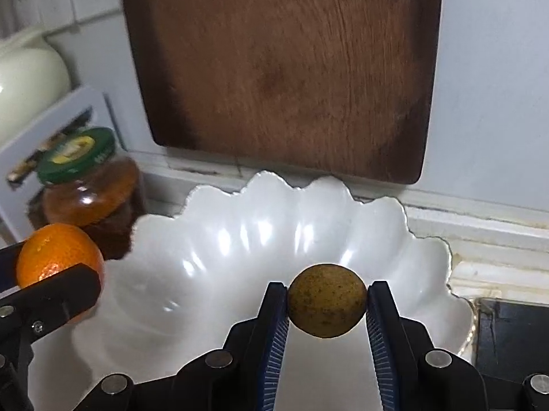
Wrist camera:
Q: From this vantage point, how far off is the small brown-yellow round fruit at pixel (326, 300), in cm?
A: 10.9
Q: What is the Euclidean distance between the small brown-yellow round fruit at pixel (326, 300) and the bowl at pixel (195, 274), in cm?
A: 23.2
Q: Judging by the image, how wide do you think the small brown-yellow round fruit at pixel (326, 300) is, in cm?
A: 2.5
